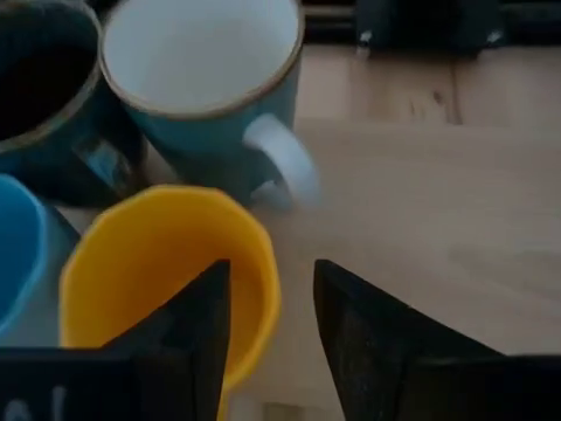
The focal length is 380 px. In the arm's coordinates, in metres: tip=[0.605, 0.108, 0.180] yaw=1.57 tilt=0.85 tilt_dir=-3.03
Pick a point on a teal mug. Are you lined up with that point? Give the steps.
Teal mug: pixel (199, 57)
Spot straight below the gripper: (292, 351)
Gap right in the picture ≈ -0.029 m
Gap up in the picture ≈ 0.099 m
Picture right, in the arm's axes = (cos(yaw), sin(yaw)) = (cos(1.57), sin(1.57)) = (0.001, 1.000)
Picture up, in the arm's axes = (-sin(yaw), cos(yaw)) = (-1.000, 0.001)
Move = gap right × picture right + gap up × picture up = -0.029 × (0.001, 1.000) + 0.099 × (-1.000, 0.001) = (-0.099, -0.029) m
Goal = tip + move = (0.605, 0.108) + (-0.099, -0.029) = (0.506, 0.079) m
Length of the move = √((-0.099)² + (-0.029)²) = 0.103 m
Lined up (within 0.02 m)? 0.103 ≥ 0.02, so no
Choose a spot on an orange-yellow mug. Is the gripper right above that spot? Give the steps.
Orange-yellow mug: pixel (178, 227)
Spot straight below the gripper: (292, 351)
Gap right in the picture ≈ -0.047 m
Gap up in the picture ≈ 0.043 m
Picture right, in the arm's axes = (cos(yaw), sin(yaw)) = (cos(1.57), sin(1.57)) = (0.001, 1.000)
Picture up, in the arm's axes = (-sin(yaw), cos(yaw)) = (-1.000, 0.001)
Move = gap right × picture right + gap up × picture up = -0.047 × (0.001, 1.000) + 0.043 × (-1.000, 0.001) = (-0.043, -0.047) m
Goal = tip + move = (0.605, 0.108) + (-0.043, -0.047) = (0.562, 0.061) m
Length of the move = √((-0.043)² + (-0.047)²) = 0.064 m
Lined up (within 0.02 m)? 0.064 ≥ 0.02, so no
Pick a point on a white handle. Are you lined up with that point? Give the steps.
White handle: pixel (269, 136)
Spot straight below the gripper: (292, 351)
Gap right in the picture ≈ -0.002 m
Gap up in the picture ≈ 0.073 m
Picture right, in the arm's axes = (cos(yaw), sin(yaw)) = (cos(1.57), sin(1.57)) = (0.001, 1.000)
Picture up, in the arm's axes = (-sin(yaw), cos(yaw)) = (-1.000, 0.001)
Move = gap right × picture right + gap up × picture up = -0.002 × (0.001, 1.000) + 0.073 × (-1.000, 0.001) = (-0.073, -0.002) m
Goal = tip + move = (0.605, 0.108) + (-0.073, -0.002) = (0.532, 0.106) m
Length of the move = √((-0.073)² + (-0.002)²) = 0.073 m
Lined up (within 0.02 m)? 0.073 ≥ 0.02, so no
